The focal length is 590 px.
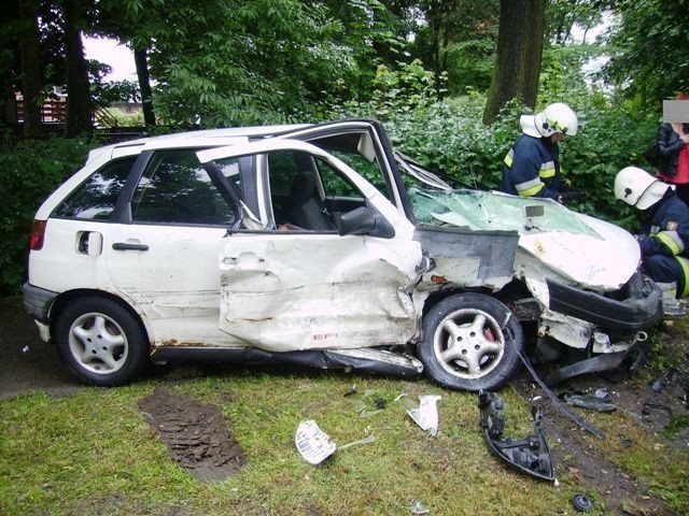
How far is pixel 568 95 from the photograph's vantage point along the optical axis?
1159 centimetres

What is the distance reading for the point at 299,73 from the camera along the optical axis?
27.9ft

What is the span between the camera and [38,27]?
468 inches

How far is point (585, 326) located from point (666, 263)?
1.50 metres

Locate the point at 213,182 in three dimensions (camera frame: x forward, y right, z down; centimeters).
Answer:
(407, -90, -52)

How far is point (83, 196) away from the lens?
4262 mm

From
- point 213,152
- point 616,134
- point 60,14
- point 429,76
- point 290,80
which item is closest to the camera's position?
point 213,152

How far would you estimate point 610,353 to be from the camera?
4004mm

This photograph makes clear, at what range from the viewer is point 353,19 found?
455 inches

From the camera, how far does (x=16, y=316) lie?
233 inches

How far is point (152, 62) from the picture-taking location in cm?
728

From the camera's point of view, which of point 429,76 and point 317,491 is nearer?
point 317,491

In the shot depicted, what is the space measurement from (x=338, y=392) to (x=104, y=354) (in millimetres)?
1694

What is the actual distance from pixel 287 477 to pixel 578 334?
2134 millimetres

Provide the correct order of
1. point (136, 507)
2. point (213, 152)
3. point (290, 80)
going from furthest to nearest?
point (290, 80), point (213, 152), point (136, 507)

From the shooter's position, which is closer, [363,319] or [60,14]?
[363,319]

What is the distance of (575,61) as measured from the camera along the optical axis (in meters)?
18.2

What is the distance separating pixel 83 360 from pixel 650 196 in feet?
15.9

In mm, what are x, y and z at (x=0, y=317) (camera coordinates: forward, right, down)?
(5879, -3423, 595)

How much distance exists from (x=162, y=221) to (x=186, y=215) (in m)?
0.18

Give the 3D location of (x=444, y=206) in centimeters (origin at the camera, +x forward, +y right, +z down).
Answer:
(473, 80, -41)

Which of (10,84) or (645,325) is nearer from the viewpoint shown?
(645,325)

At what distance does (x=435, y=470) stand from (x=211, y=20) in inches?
223
